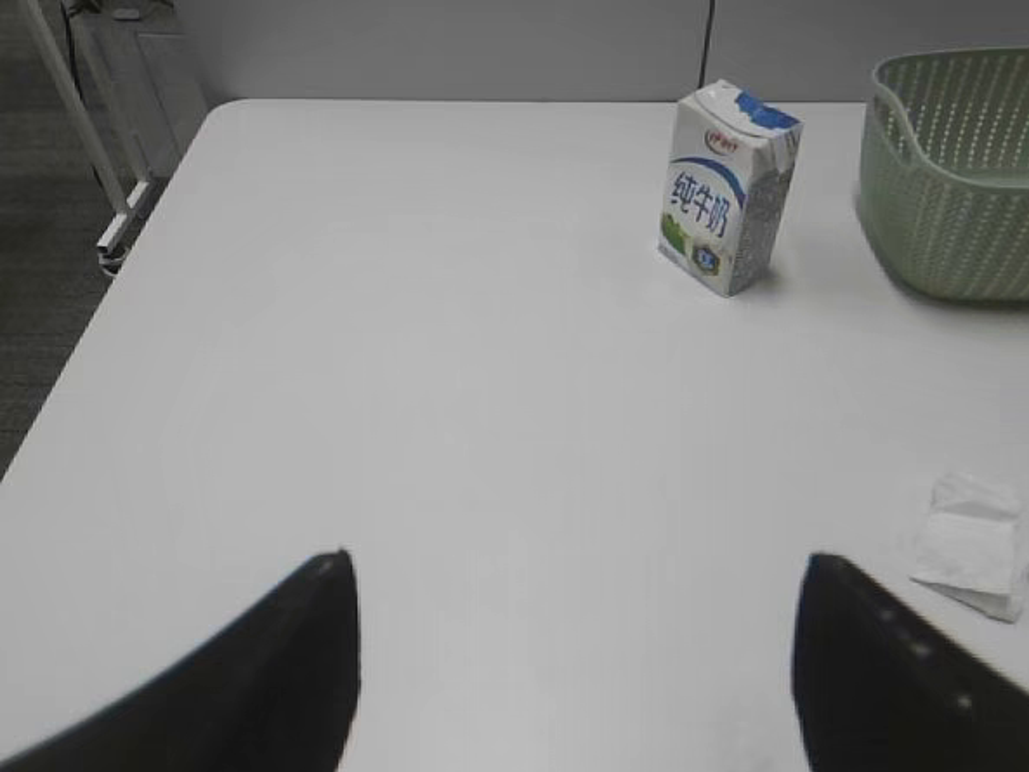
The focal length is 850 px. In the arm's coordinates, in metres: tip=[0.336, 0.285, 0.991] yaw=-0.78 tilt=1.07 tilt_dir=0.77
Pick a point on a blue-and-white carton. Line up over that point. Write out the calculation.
Blue-and-white carton: at (726, 186)
Going straight down, the gripper lands: below the picture
Error right in the picture ≈ 0.096 m
Error up in the picture ≈ 0.344 m
Picture right, in the arm's axes = (cos(yaw), sin(yaw)) = (cos(-0.78), sin(-0.78)) = (0.711, -0.703)
Picture up, in the arm's axes = (-sin(yaw), cos(yaw)) = (0.703, 0.711)
Move = error right × picture right + error up × picture up = 0.096 × (0.711, -0.703) + 0.344 × (0.703, 0.711) = (0.310, 0.177) m
Goal = tip + move = (0.336, 0.285) + (0.310, 0.177) = (0.646, 0.462) m
Length of the move = √(0.310² + 0.177²) = 0.357 m
Lined up already (within 0.02 m)? 0.357 ≥ 0.02, so no
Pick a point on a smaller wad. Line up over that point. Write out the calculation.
Smaller wad: at (983, 547)
Going straight down, the gripper lands: below the picture
Error right in the picture ≈ 0.196 m
Error up in the picture ≈ 0.145 m
Picture right, in the arm's axes = (cos(yaw), sin(yaw)) = (cos(-0.78), sin(-0.78)) = (0.711, -0.703)
Picture up, in the arm's axes = (-sin(yaw), cos(yaw)) = (0.703, 0.711)
Move = error right × picture right + error up × picture up = 0.196 × (0.711, -0.703) + 0.145 × (0.703, 0.711) = (0.241, -0.035) m
Goal = tip + move = (0.336, 0.285) + (0.241, -0.035) = (0.577, 0.250) m
Length of the move = √(0.241² + (-0.035)²) = 0.244 m
Lined up already (within 0.02 m)? 0.244 ≥ 0.02, so no
